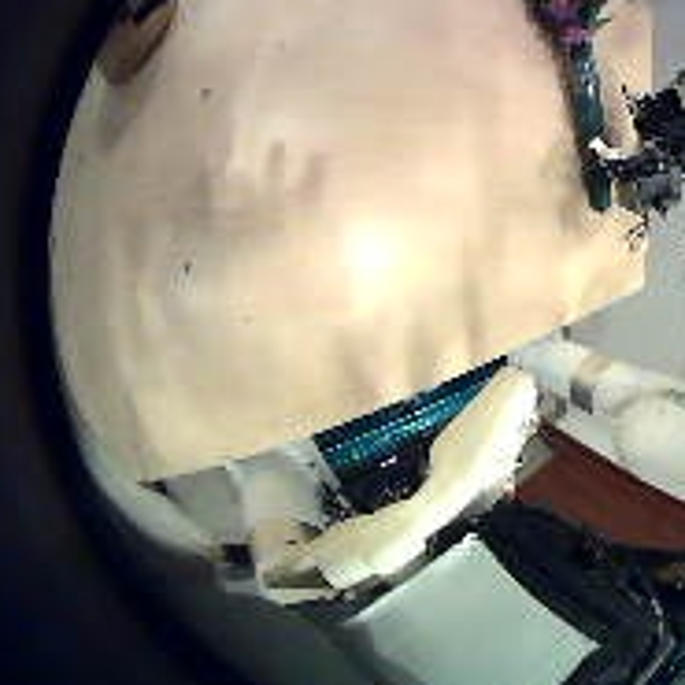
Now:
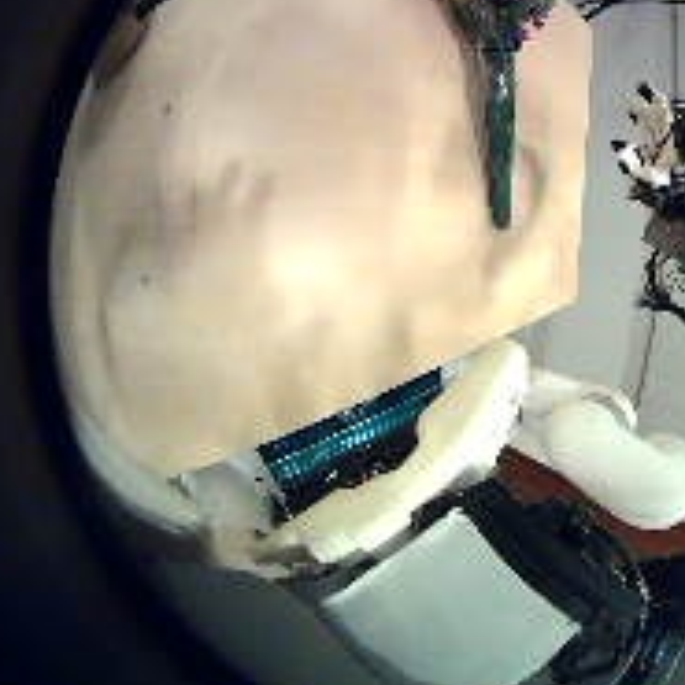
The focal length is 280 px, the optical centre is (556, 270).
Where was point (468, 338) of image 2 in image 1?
[537, 323]
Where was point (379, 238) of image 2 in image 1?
[442, 220]
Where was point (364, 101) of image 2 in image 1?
[418, 78]
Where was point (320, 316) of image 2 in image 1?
[377, 303]
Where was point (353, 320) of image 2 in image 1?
[415, 306]
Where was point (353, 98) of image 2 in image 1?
[406, 74]
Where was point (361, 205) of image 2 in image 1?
[421, 185]
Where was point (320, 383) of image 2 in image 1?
[379, 371]
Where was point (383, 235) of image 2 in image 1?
[446, 216]
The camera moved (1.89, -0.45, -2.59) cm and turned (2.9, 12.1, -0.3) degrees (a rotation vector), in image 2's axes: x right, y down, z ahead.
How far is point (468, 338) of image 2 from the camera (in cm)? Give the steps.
In image 1: (537, 323)
Lens distortion: small
With the camera's turn undone = (537, 323) rotated by (-2.9, -12.1, 0.3) degrees = (475, 340)
Disparity in x = 475 - 468 = 7 px, too small to triangulate
Estimated depth ≈ 42.1 cm
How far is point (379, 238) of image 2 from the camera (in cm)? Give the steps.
In image 1: (442, 220)
Lens distortion: too large to triangulate
Estimated depth ≈ 27.7 cm
